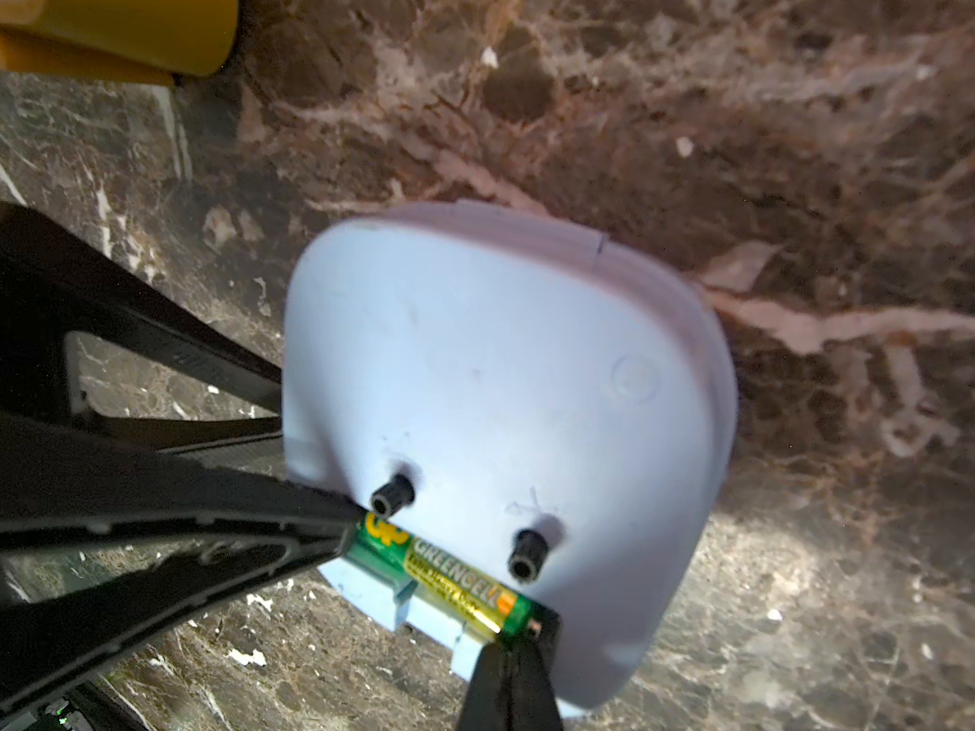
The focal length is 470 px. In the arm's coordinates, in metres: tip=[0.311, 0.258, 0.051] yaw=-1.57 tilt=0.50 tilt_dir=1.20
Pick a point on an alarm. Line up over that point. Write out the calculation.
Alarm: at (491, 369)
Where the gripper would land: (574, 549)
Gap right in the picture ≈ -0.001 m
Gap up in the picture ≈ 0.058 m
Picture right, in the arm's axes = (cos(yaw), sin(yaw)) = (cos(-1.57), sin(-1.57)) = (0.001, -1.000)
Picture up, in the arm's axes = (-sin(yaw), cos(yaw)) = (1.000, 0.001)
Move = gap right × picture right + gap up × picture up = -0.001 × (0.001, -1.000) + 0.058 × (1.000, 0.001) = (0.058, 0.001) m
Goal = tip + move = (0.311, 0.258) + (0.058, 0.001) = (0.369, 0.259) m
Distance to move = √(0.058² + 0.001²) = 0.058 m
Lined up before the move (within 0.02 m)? 0.058 ≥ 0.02, so no
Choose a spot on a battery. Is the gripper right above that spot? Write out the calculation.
Battery: at (440, 571)
Where the gripper would land: (574, 549)
Gap right in the picture ≈ -0.015 m
Gap up in the picture ≈ 0.016 m (measured parallel to the ground, though from here the point appears below the landing spot)
Picture right, in the arm's axes = (cos(yaw), sin(yaw)) = (cos(-1.57), sin(-1.57)) = (0.001, -1.000)
Picture up, in the arm's axes = (-sin(yaw), cos(yaw)) = (1.000, 0.001)
Move = gap right × picture right + gap up × picture up = -0.015 × (0.001, -1.000) + 0.016 × (1.000, 0.001) = (0.016, 0.015) m
Goal = tip + move = (0.311, 0.258) + (0.016, 0.015) = (0.327, 0.273) m
Distance to move = √(0.016² + 0.015²) = 0.022 m
Lined up (within 0.02 m)? 0.022 ≥ 0.02, so no
